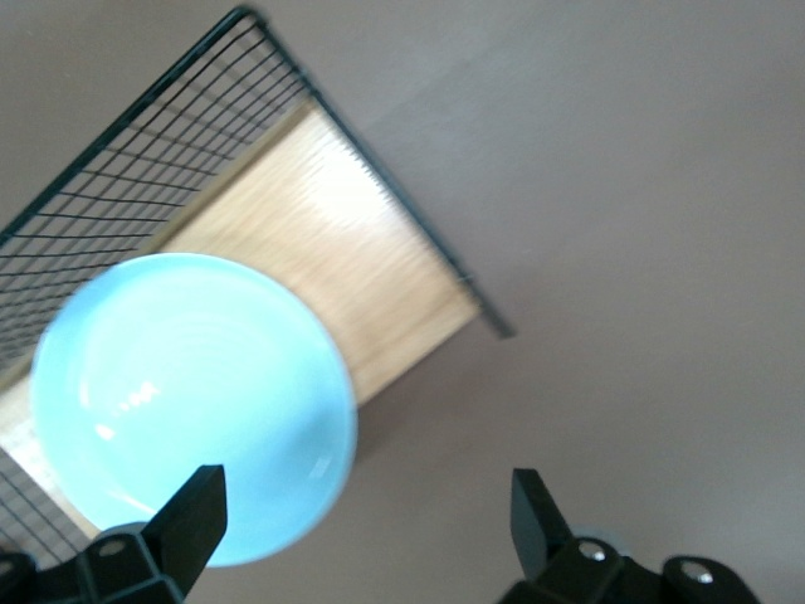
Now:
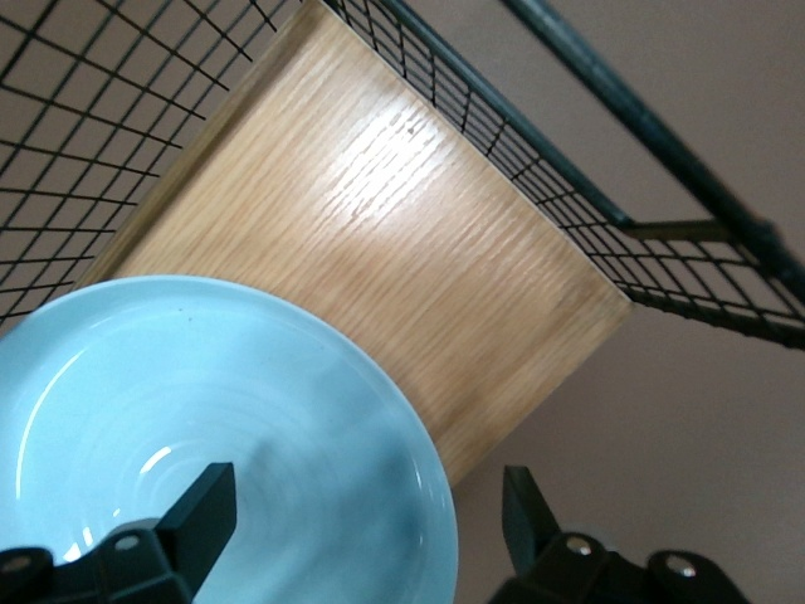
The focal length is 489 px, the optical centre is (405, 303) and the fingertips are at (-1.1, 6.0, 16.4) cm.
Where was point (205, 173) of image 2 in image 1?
[228, 193]
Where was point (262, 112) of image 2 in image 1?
[267, 161]
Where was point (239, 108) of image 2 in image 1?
[254, 157]
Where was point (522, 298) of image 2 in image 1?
[411, 295]
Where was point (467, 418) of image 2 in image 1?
[374, 363]
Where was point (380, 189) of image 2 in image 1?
[333, 218]
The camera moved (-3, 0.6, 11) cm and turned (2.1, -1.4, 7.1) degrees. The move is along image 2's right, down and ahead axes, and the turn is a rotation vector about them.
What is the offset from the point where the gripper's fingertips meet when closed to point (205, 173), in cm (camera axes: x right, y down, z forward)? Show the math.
Match in image 1: (228, 193)
Lens distortion: small
Without the rotation = (228, 193) rotated by (-2.1, 1.4, -7.1) degrees = (232, 234)
Shift in y = 234 - 173 = 61 px
Pixels from centre = 234 - 303 = -69 px
Depth = (focal length × move down - pixels from centre × move ahead) / shift = (489 × 0.6 - (-69) × 11) / 61 = (293.4 - (-759)) / 61 = 1052.4 / 61 = 17.3 cm
Right of the camera = (x - centre x) × depth / focal length = (205 - 405) × 17.3 / 489 = -7.1 cm
Down from the camera = (y - centre y) × depth / focal length = (173 - 303) × 17.3 / 489 = -4.6 cm
Offset = (right, down, depth) - fingertips = (-7.1, -4.6, 17.3) - (-1.1, 6.0, 16.4) = (-6.0, -10.6, 0.9) cm
Would the fingertips close on that exact spot? no
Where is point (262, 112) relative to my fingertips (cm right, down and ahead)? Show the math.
Match in image 1: (267, 161)
Lens distortion: small
Without the rotation = (267, 161) rotated by (-2.1, 1.4, -7.1) degrees = (266, 198)
Shift in y = 198 - 112 = 86 px
Pixels from centre = 198 - 303 = -105 px
Depth = (focal length × move down - pixels from centre × move ahead) / shift = (489 × 0.6 - (-105) × 11) / 86 = (293.4 - (-1155)) / 86 = 1448.4 / 86 = 16.8 cm
Right of the camera = (x - centre x) × depth / focal length = (262 - 405) × 16.8 / 489 = -4.9 cm
Down from the camera = (y - centre y) × depth / focal length = (112 - 303) × 16.8 / 489 = -6.6 cm
Offset = (right, down, depth) - fingertips = (-4.9, -6.6, 16.8) - (-1.1, 6.0, 16.4) = (-3.8, -12.6, 0.4) cm
Would the fingertips close on that exact spot? no
